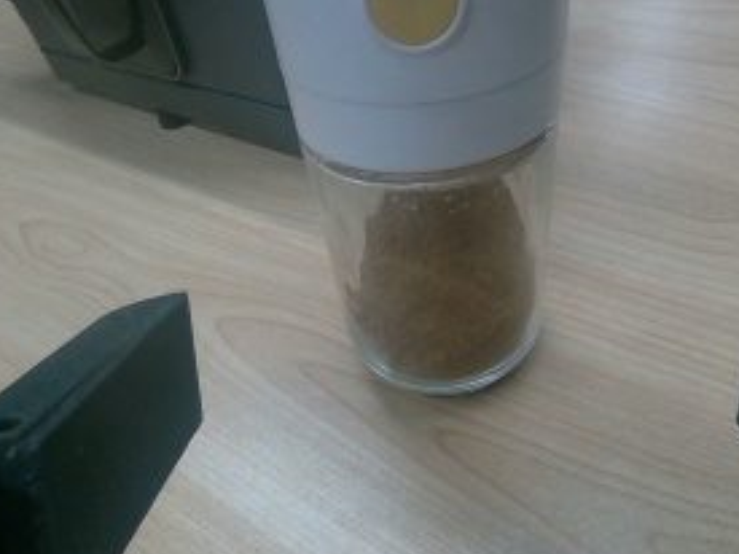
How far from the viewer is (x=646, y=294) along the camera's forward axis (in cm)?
17.8

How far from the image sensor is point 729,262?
7.17 inches

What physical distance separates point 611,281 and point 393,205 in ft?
0.34

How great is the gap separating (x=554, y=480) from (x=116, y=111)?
307 mm

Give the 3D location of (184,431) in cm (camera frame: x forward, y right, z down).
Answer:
(9.0, -2.7, 2.3)

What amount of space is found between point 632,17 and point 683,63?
0.227 ft

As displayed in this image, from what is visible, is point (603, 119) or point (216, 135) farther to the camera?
point (216, 135)

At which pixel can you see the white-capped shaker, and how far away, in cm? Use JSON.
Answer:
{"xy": [439, 178], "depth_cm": 10.8}

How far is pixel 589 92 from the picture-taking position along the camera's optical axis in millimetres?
278

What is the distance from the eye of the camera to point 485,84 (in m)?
0.10

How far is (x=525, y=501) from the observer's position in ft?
0.45

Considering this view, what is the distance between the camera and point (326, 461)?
0.15 meters

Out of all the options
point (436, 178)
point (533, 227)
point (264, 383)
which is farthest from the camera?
point (264, 383)

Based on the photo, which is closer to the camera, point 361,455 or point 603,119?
point 361,455

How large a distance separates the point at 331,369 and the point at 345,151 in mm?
85

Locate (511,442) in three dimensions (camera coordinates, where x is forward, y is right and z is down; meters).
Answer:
(0.149, 0.037, 0.043)

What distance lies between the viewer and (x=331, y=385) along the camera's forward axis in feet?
0.56

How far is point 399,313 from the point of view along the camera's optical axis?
13.9cm
